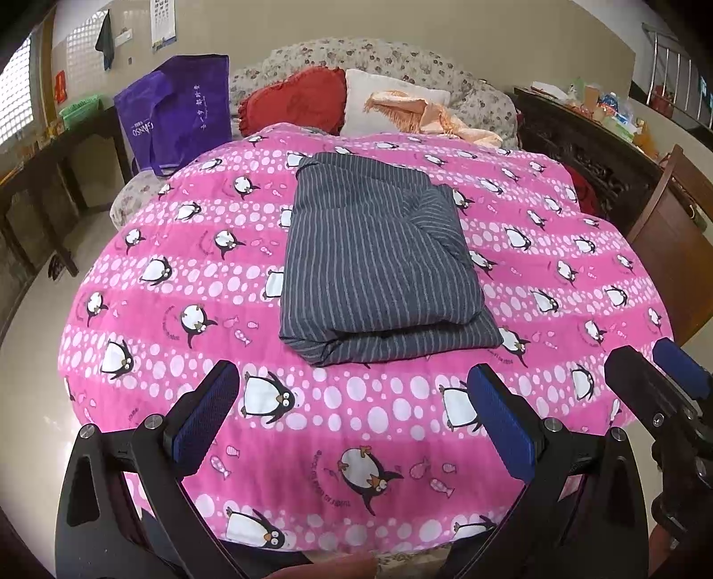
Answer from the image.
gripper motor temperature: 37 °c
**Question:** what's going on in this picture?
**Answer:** two dark grippers are in front of a bed with a pink penguin-print cover, with a folded striped cloth lying on top and pillows and a purple bag at the back.

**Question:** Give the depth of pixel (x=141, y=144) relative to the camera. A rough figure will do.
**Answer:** 21 inches

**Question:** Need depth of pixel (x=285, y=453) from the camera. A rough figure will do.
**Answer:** 8 inches

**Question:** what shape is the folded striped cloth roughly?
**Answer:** it's roughly rectangular.

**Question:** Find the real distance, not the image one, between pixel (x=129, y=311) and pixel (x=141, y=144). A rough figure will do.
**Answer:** 25 inches

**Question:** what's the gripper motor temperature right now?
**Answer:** the gripper motor is at 37 °c.

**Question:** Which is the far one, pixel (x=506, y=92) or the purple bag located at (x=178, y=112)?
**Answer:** Pixel (x=506, y=92)

